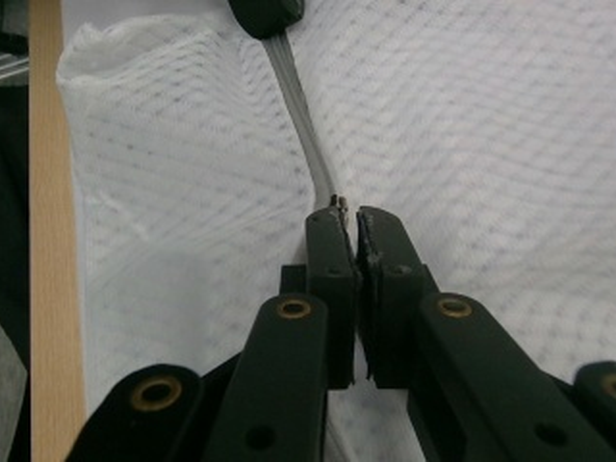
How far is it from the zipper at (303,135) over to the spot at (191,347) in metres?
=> About 0.077 m.
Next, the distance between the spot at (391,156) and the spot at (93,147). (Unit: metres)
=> About 0.108 m.
